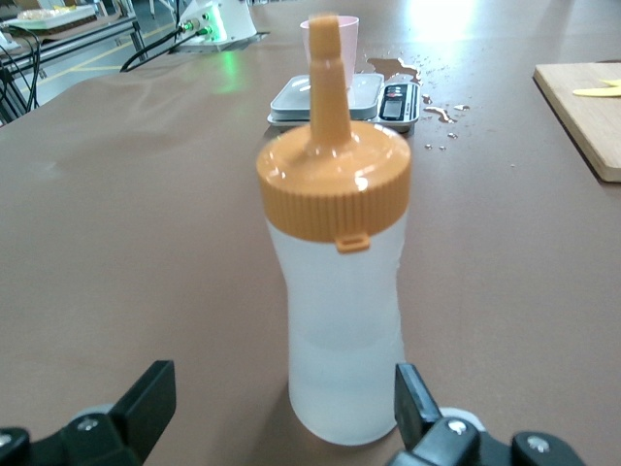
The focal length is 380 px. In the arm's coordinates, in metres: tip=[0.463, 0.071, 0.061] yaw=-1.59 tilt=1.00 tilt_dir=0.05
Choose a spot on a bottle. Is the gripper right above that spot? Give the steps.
Bottle: at (339, 291)
Spot straight below the gripper: (307, 434)
Error right in the picture ≈ 0.026 m
Error up in the picture ≈ 0.001 m
Picture right, in the arm's axes = (cos(yaw), sin(yaw)) = (cos(-1.59), sin(-1.59)) = (-0.019, -1.000)
Picture up, in the arm's axes = (-sin(yaw), cos(yaw)) = (1.000, -0.019)
Move = error right × picture right + error up × picture up = 0.026 × (-0.019, -1.000) + 0.001 × (1.000, -0.019) = (0.001, -0.026) m
New position = tip + move = (0.463, 0.071) + (0.001, -0.026) = (0.464, 0.045) m
Distance to move = √(0.001² + (-0.026)²) = 0.026 m
Lined up (within 0.02 m)? 0.026 ≥ 0.02, so no
